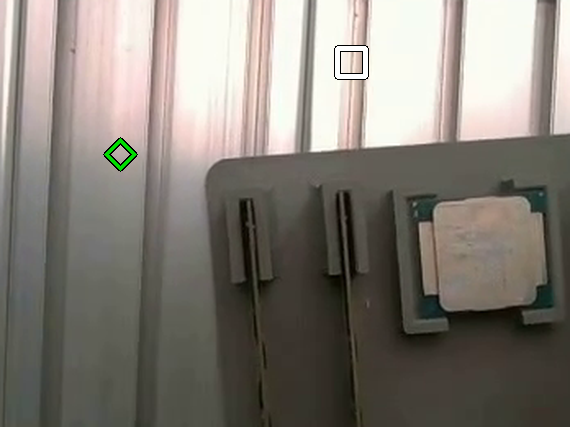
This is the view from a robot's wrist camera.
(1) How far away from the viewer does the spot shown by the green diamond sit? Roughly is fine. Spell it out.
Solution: Eleven inches
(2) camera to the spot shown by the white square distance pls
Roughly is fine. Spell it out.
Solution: Eleven inches
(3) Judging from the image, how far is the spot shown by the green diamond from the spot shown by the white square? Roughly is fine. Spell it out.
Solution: Four inches
